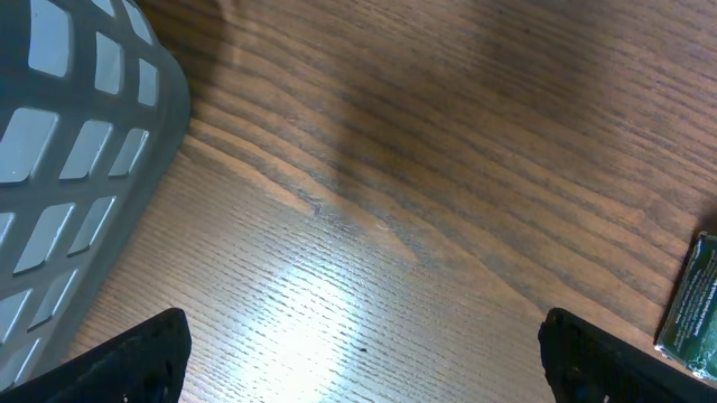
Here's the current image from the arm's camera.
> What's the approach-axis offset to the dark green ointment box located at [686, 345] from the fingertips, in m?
0.053
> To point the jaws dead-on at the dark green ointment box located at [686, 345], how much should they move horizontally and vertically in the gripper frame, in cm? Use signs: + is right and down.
(15.5, 6.4)
